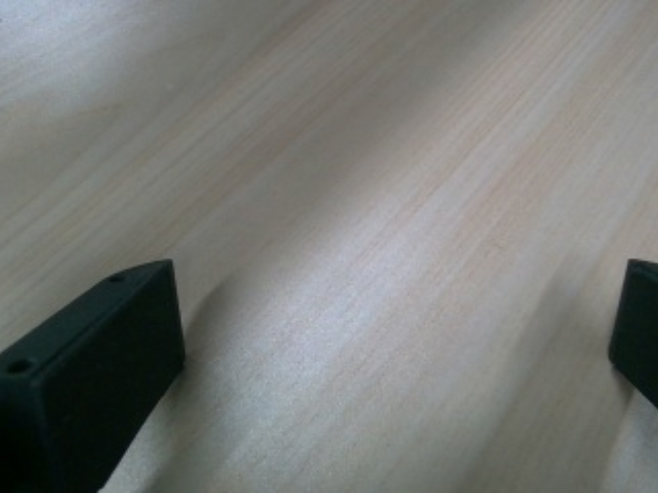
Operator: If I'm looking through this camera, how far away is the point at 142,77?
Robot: About 5.7 in.
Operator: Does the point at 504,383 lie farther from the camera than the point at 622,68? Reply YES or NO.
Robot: NO.
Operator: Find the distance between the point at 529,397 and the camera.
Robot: About 3.9 in.
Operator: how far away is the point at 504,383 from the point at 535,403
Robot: About 0.3 in.
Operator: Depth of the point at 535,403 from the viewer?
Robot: About 3.9 in.
